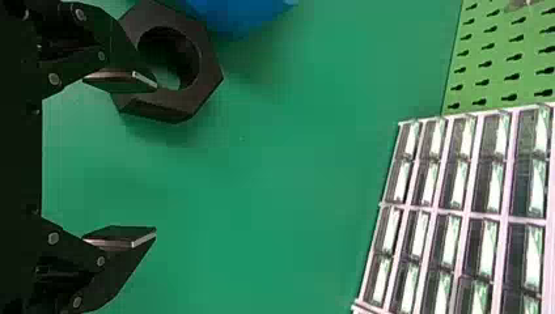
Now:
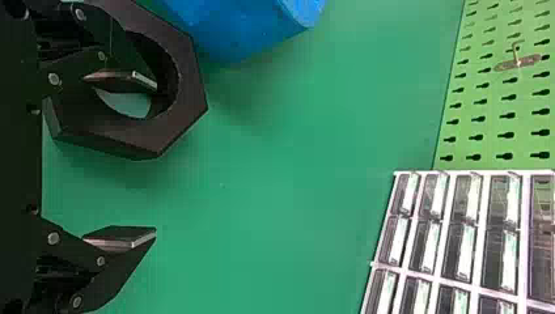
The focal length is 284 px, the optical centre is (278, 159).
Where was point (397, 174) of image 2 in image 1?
[401, 124]
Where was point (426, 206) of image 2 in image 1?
[426, 149]
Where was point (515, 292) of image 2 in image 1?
[499, 212]
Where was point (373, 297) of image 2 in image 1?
[381, 231]
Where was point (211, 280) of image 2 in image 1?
[241, 213]
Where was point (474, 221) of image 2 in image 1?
[468, 157]
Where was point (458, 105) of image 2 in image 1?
[466, 52]
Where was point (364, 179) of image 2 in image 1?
[368, 131]
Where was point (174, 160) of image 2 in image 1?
[203, 122]
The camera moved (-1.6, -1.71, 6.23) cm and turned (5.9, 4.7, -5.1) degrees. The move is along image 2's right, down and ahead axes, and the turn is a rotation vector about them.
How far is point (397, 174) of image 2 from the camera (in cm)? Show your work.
Match in image 1: (401, 124)
Lens distortion: small
Without the rotation = (401, 124) rotated by (-5.9, -4.7, 5.1) degrees = (375, 164)
Disparity in x = 375 − 397 = -22 px
Pixels from centre = 375 − 278 = 97 px
Depth = (focal length × move right − pixels from centre × move ahead) / disparity = (284 × (-1.6) − 97 × 6.23) / (-22) = (-454.4 − 604.31) / (-22) = -1058.71 / (-22) = 48.1 cm
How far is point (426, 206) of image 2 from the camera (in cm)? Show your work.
Match in image 1: (426, 149)
Lens distortion: small
Without the rotation = (426, 149) rotated by (-5.9, -4.7, 5.1) degrees = (397, 190)
Disparity in x = 397 − 426 = -29 px
Pixels from centre = 397 − 278 = 119 px
Depth = (focal length × move right − pixels from centre × move ahead) / disparity = (284 × (-1.6) − 119 × 6.23) / (-29) = (-454.4 − 741.37) / (-29) = -1195.77 / (-29) = 41.2 cm
